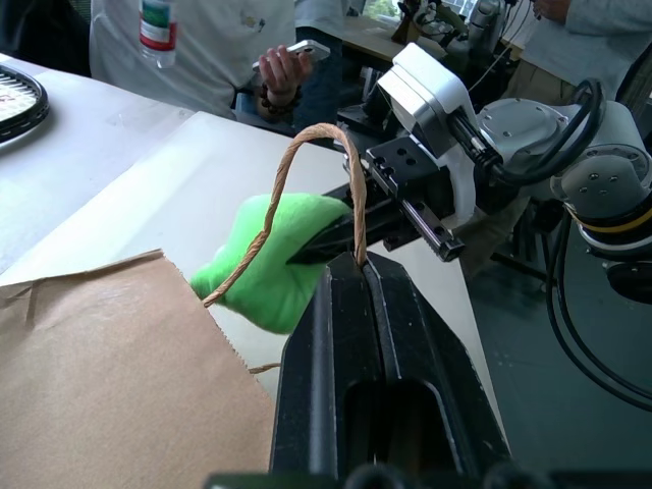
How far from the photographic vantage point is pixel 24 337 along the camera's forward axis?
0.14 meters

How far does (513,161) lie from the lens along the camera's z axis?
229mm

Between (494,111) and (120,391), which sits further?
(494,111)

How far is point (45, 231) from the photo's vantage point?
0.34 metres

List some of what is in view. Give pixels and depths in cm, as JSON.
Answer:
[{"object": "handle", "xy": [358, 192], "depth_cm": 10.4}]

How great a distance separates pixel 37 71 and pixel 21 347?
0.63 metres

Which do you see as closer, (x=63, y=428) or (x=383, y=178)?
(x=63, y=428)

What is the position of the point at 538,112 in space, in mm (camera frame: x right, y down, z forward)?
(130, -82, 247)

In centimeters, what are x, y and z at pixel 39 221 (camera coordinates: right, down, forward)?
(-25.3, -2.1, 35.1)

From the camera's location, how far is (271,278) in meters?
0.19

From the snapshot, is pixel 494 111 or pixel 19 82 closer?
pixel 494 111

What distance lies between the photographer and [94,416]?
127mm

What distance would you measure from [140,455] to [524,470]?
0.10 metres

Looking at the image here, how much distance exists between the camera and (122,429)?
0.13m

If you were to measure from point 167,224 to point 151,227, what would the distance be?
16 mm

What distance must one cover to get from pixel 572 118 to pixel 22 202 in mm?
445

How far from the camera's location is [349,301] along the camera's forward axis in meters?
0.07

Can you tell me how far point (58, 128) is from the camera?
0.48 metres
